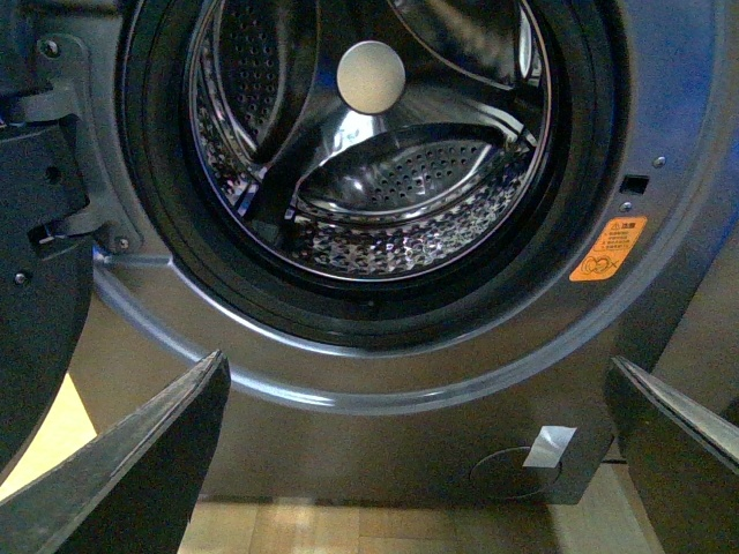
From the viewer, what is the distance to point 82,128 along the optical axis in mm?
339

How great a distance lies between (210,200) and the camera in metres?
0.43

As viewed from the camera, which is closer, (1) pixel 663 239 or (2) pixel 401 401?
(1) pixel 663 239

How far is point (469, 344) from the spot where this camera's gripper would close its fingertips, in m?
0.37

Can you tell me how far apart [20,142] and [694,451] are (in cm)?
38.1

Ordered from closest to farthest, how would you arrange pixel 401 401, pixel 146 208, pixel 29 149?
pixel 29 149 → pixel 146 208 → pixel 401 401

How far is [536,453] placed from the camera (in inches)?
21.77

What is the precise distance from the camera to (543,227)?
0.40 meters

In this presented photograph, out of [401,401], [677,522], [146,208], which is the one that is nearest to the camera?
[677,522]

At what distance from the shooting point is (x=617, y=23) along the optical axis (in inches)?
11.45

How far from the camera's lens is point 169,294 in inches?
17.04

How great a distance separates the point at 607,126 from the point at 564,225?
3.49 inches

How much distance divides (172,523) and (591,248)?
0.39 meters

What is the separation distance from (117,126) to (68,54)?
5.2 cm

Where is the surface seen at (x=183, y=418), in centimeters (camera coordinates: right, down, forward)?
(-3.2, 2.3, 7.8)

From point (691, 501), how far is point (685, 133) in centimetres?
33.6

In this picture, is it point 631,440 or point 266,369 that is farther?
point 266,369

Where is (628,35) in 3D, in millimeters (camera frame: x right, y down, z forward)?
(166, -159, 292)

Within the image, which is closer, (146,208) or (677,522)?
(677,522)

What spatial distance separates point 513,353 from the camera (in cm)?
46.7

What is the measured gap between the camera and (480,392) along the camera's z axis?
0.48 meters

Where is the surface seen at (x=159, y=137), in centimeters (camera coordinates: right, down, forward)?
(-16.6, -11.6, 36.3)

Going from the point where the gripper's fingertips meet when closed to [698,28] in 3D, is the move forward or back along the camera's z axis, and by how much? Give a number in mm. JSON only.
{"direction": "forward", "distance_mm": 187}

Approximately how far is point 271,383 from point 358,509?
0.879 ft

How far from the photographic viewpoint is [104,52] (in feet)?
1.03

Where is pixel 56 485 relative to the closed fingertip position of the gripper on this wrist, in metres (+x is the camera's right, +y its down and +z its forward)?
(-0.053, 0.009, -0.039)

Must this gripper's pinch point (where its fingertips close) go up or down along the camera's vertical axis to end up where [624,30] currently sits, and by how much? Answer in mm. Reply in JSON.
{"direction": "up", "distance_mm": 180}
